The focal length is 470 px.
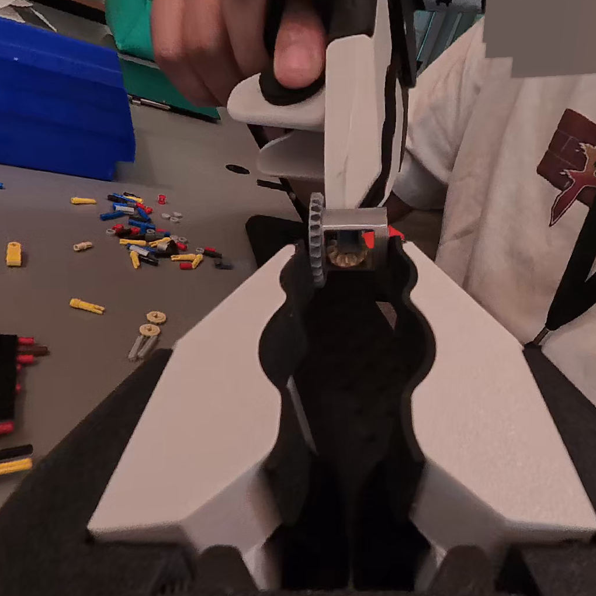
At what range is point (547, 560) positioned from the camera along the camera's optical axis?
56 mm

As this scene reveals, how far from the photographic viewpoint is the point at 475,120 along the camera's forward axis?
0.418 m

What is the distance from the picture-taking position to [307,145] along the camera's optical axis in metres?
0.196

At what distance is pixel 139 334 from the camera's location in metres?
0.327

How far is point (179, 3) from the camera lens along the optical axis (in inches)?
8.22

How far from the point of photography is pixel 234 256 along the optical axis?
18.54 inches

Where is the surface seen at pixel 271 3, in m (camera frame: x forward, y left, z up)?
(0.170, 0.007, 0.104)

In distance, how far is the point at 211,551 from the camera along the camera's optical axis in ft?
0.200

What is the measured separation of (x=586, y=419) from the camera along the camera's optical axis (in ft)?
0.244
